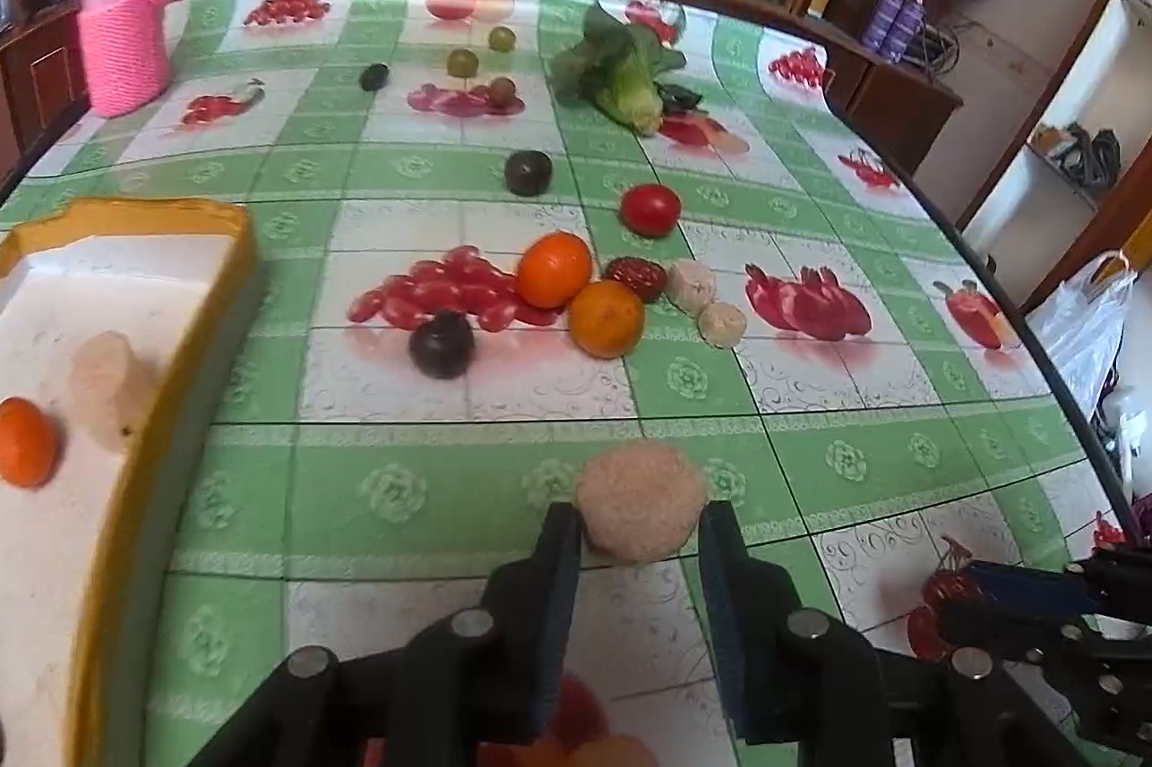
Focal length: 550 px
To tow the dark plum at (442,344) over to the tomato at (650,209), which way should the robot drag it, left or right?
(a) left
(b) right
b
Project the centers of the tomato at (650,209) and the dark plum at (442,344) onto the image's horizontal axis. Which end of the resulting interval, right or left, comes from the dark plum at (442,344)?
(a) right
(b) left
b
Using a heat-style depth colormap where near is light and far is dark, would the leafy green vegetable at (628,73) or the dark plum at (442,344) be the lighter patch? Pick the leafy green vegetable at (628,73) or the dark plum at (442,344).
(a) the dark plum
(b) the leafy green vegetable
a
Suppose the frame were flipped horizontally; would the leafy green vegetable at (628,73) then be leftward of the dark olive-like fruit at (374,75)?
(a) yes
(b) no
a
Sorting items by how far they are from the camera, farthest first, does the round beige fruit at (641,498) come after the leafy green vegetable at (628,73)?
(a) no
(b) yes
b
